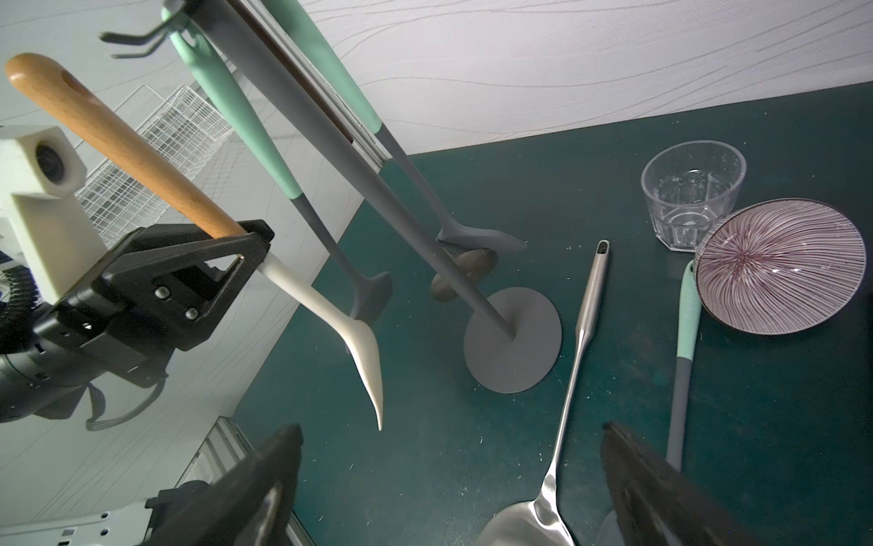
In the photo, the bowl seen at (x=780, y=269) is found to the right of the gripper.
The z-distance from the camera to the bowl seen at (x=780, y=269) is 0.266 m.
